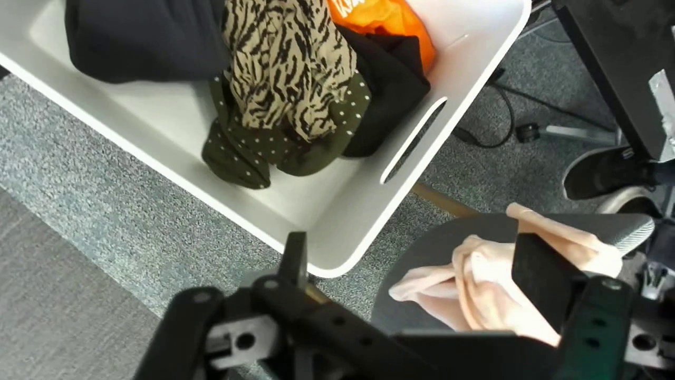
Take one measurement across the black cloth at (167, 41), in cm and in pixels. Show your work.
Actual size ≈ 13.7 cm
Opposite edges: (68, 41), (223, 41)
Apparent size = 223 − 68 = 155 px
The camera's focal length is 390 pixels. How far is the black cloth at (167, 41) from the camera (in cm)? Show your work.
Distance from the camera = focal length × actual size / apparent size = 390 × 13.7 / 155 = 34.5 cm
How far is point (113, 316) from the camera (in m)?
1.09
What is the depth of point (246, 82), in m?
0.36
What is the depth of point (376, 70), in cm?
37.9
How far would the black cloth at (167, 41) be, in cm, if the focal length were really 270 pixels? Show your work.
Distance from the camera = focal length × actual size / apparent size = 270 × 13.7 / 155 = 23.9 cm
